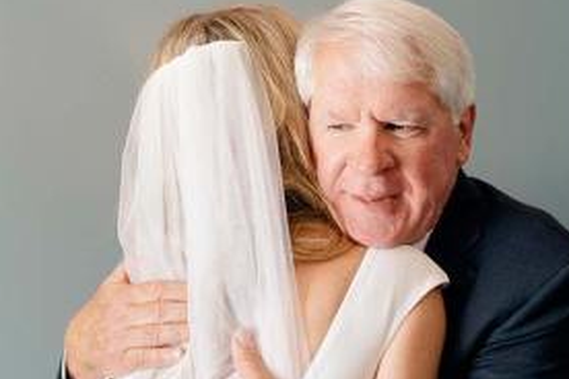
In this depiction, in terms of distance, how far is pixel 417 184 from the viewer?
4.34 ft

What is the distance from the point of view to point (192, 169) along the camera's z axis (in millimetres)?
1304

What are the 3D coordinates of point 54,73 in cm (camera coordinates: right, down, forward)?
(-57, -29, 270)

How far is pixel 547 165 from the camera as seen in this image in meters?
3.13

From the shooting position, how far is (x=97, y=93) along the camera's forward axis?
273 cm

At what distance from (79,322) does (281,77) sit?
47cm

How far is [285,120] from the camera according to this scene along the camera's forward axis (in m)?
1.37

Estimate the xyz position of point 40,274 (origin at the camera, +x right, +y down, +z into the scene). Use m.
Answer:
(-0.61, 0.21, 2.68)

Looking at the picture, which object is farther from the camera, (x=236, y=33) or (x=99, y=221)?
(x=99, y=221)

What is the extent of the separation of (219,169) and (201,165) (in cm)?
2

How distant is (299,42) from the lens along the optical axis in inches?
54.4

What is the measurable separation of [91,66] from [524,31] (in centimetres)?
122

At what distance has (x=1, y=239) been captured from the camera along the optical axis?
2.65 m

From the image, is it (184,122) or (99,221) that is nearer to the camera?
(184,122)

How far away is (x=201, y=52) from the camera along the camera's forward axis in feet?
4.35

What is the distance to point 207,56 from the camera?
1319mm

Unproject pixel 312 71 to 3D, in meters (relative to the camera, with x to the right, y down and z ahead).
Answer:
(0.03, -0.14, 1.35)

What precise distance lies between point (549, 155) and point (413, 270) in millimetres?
1938

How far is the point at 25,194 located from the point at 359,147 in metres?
1.55

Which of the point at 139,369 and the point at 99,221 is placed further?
the point at 99,221

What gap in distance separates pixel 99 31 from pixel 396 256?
64.2 inches
